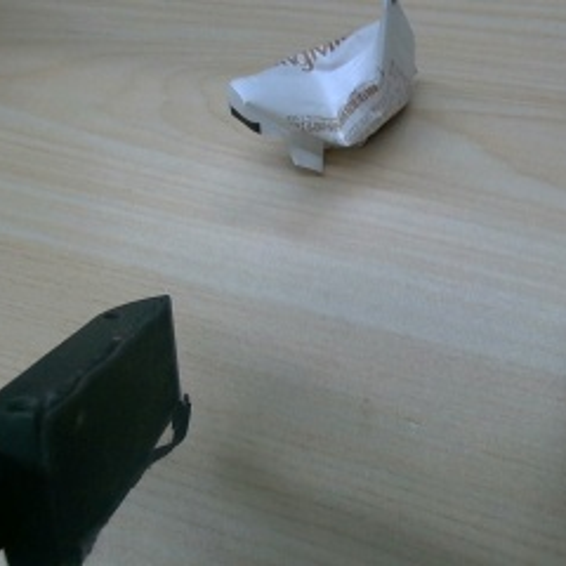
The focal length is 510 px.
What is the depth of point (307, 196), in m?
0.138
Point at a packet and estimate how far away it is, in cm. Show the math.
Pixel: (333, 93)
Opposite edges: (311, 49), (360, 143)
Size in pixels = sqrt((360 - 311)^2 + (143 - 49)^2) = 106 px
Actual size: about 2.7 cm
Distance from the camera = focal length * actual size / size in pixels = 510 * 2.7 / 106 = 13.0 cm
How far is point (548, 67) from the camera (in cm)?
15.4
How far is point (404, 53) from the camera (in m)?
0.135
